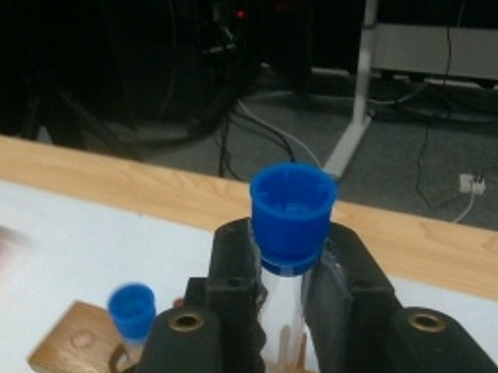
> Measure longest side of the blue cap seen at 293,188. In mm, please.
The longest visible dimension of the blue cap seen at 293,188 is 21 millimeters.
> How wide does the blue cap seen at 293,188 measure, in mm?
A grasp on the blue cap seen at 293,188 requires a jaw opening of about 13 millimeters.
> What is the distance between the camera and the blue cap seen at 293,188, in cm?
From the lens, the blue cap seen at 293,188 is about 7.7 centimeters away.
